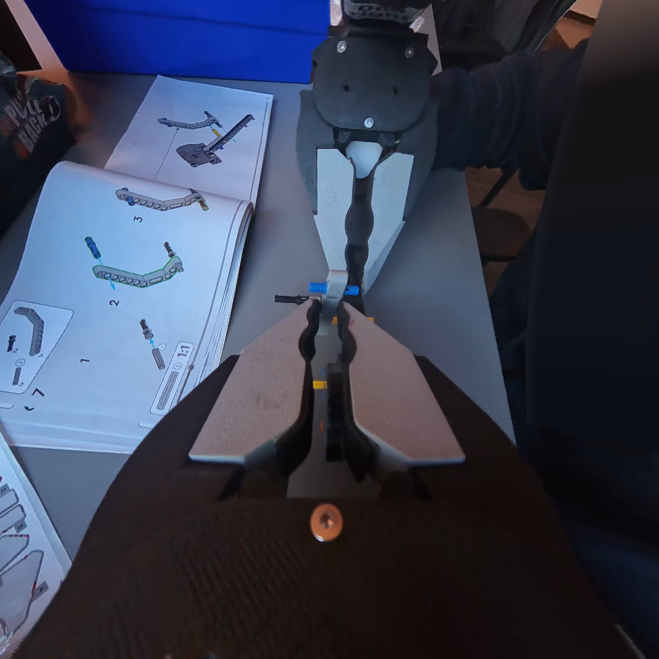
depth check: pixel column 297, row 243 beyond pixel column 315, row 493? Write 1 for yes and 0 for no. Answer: 1
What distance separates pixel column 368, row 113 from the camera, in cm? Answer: 17.2 cm.
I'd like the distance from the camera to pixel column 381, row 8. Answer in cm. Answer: 13.7 cm.
